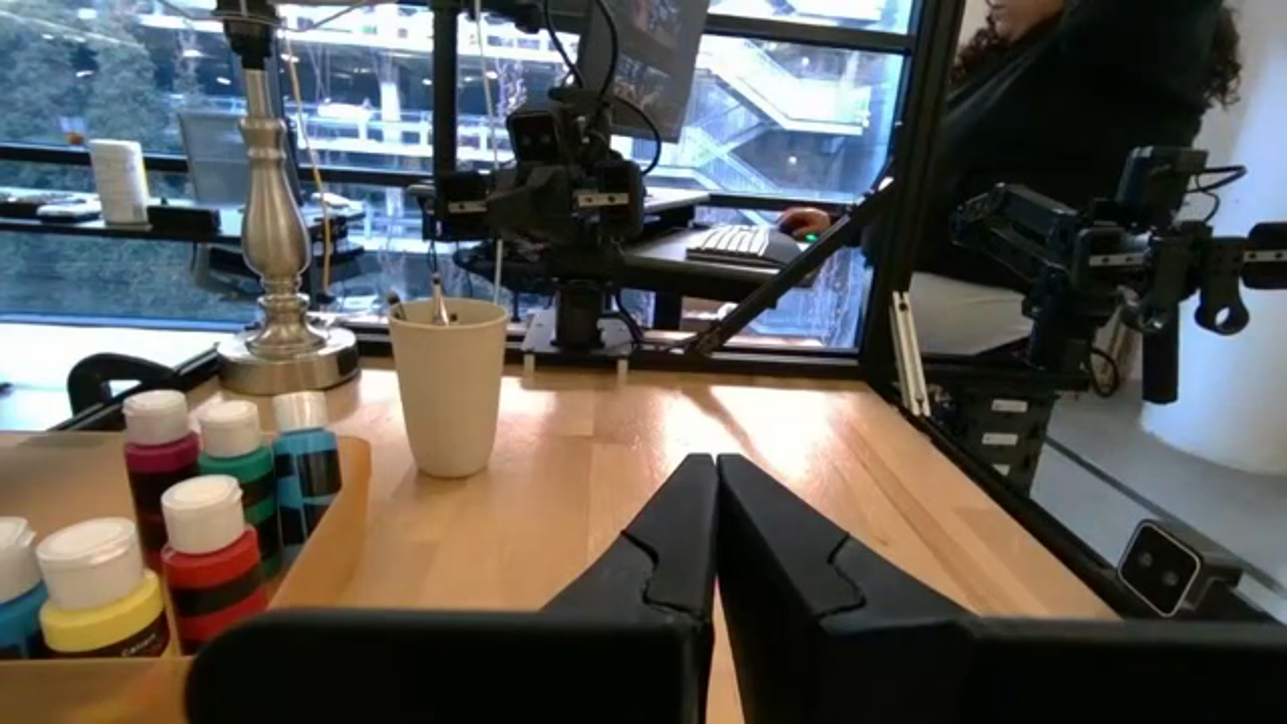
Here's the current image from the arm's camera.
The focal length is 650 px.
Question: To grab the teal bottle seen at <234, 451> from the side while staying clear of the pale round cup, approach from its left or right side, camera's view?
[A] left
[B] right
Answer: A

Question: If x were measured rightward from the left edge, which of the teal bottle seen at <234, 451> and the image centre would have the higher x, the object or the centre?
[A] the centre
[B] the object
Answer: A

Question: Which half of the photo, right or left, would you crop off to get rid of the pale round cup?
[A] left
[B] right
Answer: A

